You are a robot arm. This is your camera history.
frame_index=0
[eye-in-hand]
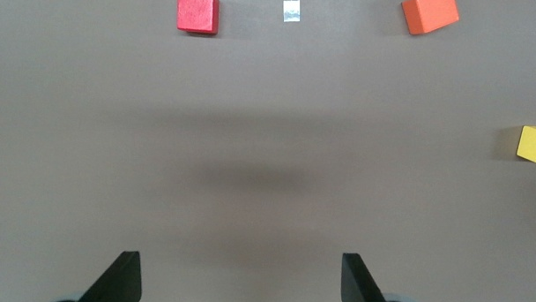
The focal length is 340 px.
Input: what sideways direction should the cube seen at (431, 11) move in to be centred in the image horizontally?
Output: Left.
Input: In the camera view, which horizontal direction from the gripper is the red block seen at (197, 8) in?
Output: Left.
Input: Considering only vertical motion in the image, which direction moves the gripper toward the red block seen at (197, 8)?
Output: Up.
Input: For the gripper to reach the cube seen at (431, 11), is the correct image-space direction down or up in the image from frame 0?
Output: Up.
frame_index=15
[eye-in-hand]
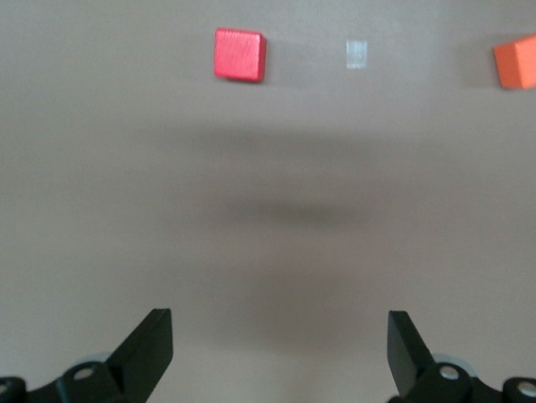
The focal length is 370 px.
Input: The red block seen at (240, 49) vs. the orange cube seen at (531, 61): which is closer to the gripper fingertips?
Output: The red block.
